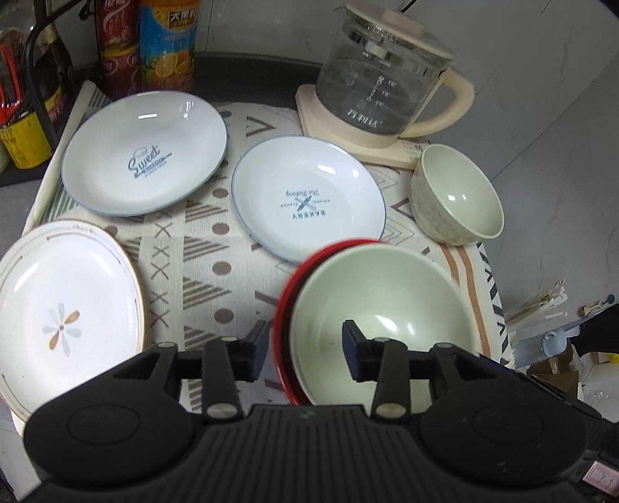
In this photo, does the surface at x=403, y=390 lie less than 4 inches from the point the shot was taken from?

Yes.

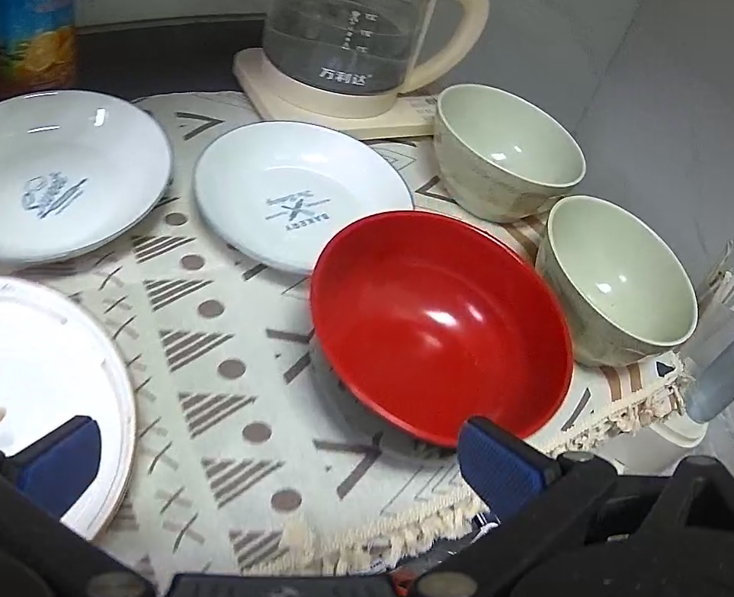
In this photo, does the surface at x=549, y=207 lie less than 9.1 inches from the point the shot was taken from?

No.

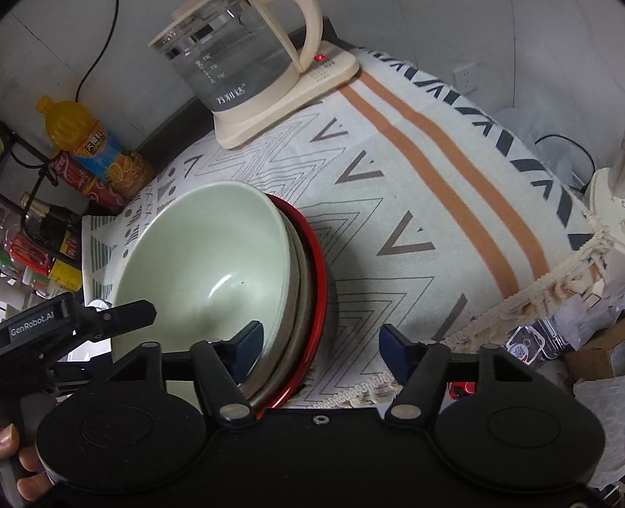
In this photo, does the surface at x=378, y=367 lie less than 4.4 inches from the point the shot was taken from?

No.

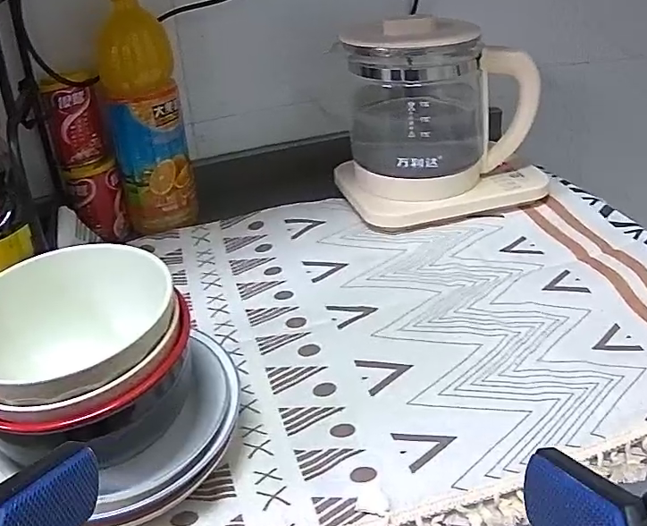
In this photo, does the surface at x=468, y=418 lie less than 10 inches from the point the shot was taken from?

No.

